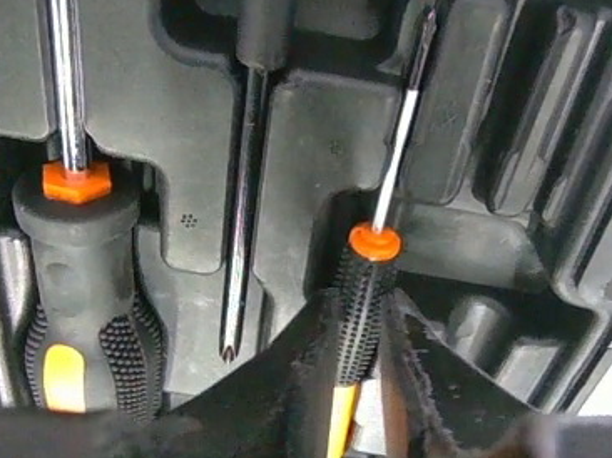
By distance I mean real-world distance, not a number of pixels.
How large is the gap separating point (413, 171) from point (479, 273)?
0.046 m

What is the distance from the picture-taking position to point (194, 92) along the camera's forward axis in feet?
0.400

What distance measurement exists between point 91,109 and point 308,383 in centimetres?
6.9

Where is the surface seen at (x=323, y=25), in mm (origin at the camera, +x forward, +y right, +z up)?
(125, 4, 39)

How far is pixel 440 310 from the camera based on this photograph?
0.516 feet

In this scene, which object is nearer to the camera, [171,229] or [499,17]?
[499,17]

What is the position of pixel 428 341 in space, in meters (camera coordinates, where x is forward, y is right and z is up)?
(0.106, 0.020, -0.018)

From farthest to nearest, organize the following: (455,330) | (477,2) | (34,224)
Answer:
1. (455,330)
2. (34,224)
3. (477,2)

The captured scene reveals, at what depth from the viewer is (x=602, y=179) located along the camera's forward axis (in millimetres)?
118

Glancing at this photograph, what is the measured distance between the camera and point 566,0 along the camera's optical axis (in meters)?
0.109

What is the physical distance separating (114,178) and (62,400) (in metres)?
0.060

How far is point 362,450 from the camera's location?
0.603ft

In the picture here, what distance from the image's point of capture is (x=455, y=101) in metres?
0.117

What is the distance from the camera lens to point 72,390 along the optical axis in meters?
0.162

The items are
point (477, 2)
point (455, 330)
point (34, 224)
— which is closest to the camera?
point (477, 2)

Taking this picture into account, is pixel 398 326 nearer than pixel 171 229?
Yes

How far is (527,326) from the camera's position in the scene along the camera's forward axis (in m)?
0.156

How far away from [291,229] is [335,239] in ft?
0.043

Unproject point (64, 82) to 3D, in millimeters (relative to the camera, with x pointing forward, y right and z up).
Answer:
(124, -44, 27)

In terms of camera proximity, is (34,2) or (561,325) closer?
(34,2)

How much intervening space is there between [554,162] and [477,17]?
0.033 m

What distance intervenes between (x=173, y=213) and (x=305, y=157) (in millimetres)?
31

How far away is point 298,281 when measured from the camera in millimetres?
147
